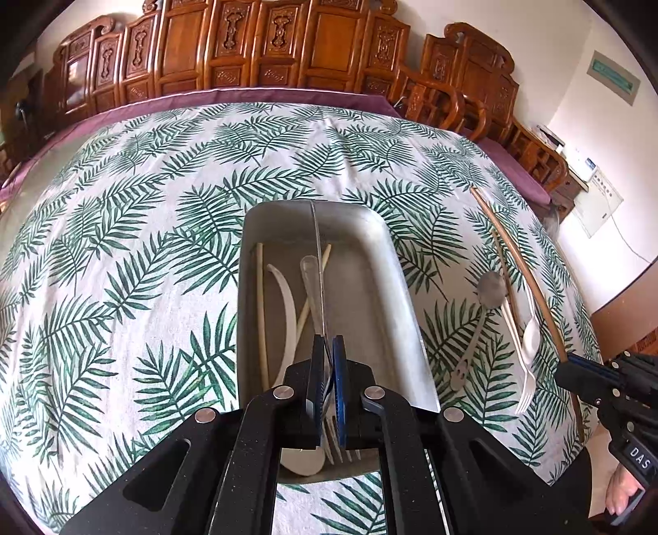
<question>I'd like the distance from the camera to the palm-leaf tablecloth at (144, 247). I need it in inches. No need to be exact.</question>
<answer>The depth is 9 in.</answer>
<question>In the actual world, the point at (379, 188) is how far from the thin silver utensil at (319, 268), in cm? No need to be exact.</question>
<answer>roughly 18 cm</answer>
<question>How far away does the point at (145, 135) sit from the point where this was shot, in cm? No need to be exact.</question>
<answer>The depth is 34 cm.</answer>
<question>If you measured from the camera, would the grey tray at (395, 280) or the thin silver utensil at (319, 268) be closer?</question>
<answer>Going with the grey tray.</answer>
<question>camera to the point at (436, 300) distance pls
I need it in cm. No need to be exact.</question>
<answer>The depth is 25 cm.</answer>
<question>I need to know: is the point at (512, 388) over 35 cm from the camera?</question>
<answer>no</answer>
